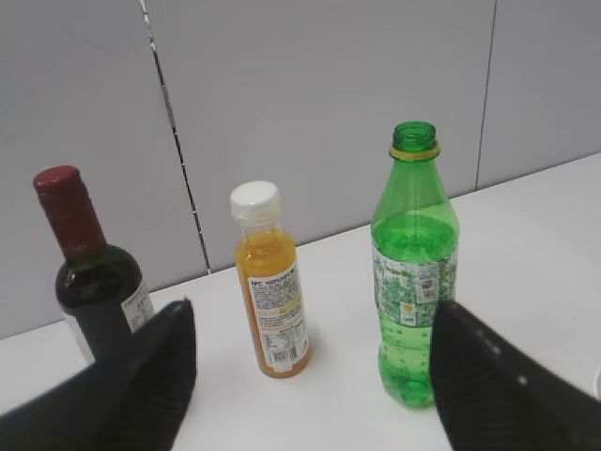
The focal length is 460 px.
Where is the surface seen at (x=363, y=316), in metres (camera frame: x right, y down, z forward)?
(0.061, 0.106, 0.469)

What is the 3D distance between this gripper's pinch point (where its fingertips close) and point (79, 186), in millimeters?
233

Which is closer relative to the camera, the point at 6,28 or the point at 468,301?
the point at 6,28

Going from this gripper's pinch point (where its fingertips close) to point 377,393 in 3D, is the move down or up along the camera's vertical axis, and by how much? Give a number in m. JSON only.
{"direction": "down", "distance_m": 0.121}

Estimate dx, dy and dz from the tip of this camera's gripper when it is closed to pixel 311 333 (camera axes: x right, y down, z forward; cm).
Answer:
(0.6, 8.8, 33.8)

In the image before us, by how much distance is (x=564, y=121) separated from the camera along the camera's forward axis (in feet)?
2.213

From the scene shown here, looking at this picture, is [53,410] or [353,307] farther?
[353,307]

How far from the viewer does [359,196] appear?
595 mm

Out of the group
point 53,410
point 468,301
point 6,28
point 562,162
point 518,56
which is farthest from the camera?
point 562,162

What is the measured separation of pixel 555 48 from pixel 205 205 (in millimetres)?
488

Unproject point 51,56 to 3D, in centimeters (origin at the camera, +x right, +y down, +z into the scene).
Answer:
(-21.8, -13.4, 40.2)

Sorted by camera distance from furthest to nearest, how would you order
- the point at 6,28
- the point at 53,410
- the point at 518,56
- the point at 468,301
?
the point at 518,56, the point at 468,301, the point at 6,28, the point at 53,410

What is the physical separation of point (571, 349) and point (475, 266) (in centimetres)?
13.0

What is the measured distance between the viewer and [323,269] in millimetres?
540

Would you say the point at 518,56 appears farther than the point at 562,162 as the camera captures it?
No

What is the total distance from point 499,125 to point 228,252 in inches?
15.69

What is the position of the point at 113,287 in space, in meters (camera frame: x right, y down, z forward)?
(-0.133, 0.053, 0.324)

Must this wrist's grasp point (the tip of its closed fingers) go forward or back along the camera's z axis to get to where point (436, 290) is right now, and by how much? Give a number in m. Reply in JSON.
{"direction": "forward", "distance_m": 0.167}

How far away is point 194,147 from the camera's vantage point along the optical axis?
1.587 ft

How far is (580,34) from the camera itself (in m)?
0.606

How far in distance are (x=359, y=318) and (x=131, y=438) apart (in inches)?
15.80

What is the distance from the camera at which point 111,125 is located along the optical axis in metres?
0.447

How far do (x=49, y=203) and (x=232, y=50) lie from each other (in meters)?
0.242

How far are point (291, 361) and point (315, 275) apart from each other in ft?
0.461

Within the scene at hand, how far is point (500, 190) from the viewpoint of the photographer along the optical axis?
2.132 feet

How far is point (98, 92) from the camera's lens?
0.429 metres

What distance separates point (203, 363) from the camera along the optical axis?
0.440 metres
